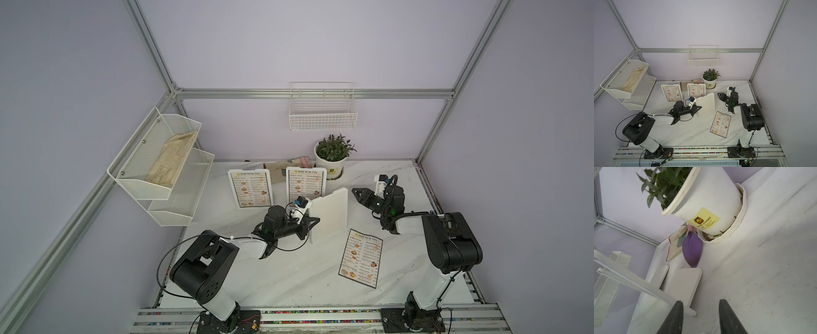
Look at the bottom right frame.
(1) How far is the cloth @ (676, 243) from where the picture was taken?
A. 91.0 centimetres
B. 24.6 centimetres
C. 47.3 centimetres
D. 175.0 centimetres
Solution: C
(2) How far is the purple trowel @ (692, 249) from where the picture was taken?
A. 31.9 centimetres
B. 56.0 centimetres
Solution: A
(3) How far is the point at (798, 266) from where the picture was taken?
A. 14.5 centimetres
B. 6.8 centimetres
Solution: A
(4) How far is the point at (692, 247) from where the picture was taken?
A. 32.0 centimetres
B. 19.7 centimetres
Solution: A
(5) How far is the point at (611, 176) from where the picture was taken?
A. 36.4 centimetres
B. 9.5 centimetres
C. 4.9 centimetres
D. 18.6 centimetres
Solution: A
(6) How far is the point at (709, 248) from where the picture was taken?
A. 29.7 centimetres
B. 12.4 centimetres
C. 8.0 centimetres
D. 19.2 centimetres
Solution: A
